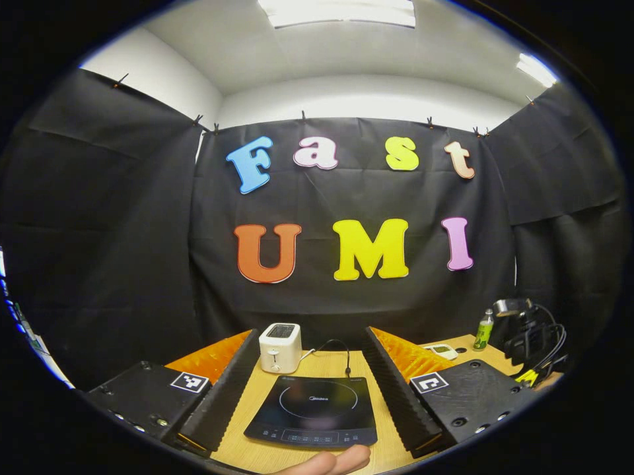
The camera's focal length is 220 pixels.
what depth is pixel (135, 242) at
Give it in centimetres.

Roughly 61.7cm.

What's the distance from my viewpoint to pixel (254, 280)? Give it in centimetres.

Its depth is about 89.5cm.

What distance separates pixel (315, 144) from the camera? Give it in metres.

Its depth is about 1.003m.

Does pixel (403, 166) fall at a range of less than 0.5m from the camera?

No.

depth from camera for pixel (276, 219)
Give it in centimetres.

93.7cm, roughly.

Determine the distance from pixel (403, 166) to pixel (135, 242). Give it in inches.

Around 51.2in, point to point.

